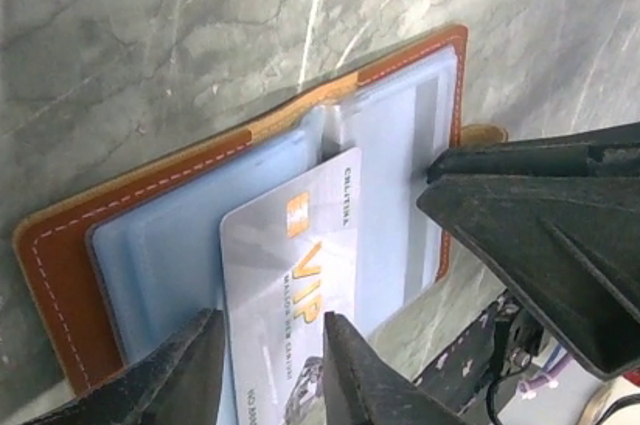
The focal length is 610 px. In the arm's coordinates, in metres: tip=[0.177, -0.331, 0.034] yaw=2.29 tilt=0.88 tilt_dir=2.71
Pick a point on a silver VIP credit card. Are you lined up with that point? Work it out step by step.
Silver VIP credit card: pixel (291, 279)
Where the gripper would land if it went straight down: (252, 300)
Gap right in the picture ≈ 0.014 m
Gap up in the picture ≈ 0.000 m
Picture right, in the arm's axes = (cos(yaw), sin(yaw)) = (cos(2.29), sin(2.29)) = (-0.659, 0.752)
Picture up, in the arm's axes = (-sin(yaw), cos(yaw)) = (-0.752, -0.659)
Move = gap right × picture right + gap up × picture up = 0.014 × (-0.659, 0.752) + 0.000 × (-0.752, -0.659) = (-0.009, 0.011) m
New position = tip + move = (0.177, -0.331) + (-0.009, 0.011) = (0.168, -0.320) m
Distance to move = √((-0.009)² + 0.011²) = 0.014 m
Lined up (within 0.02 m)? 0.014 < 0.02, so yes
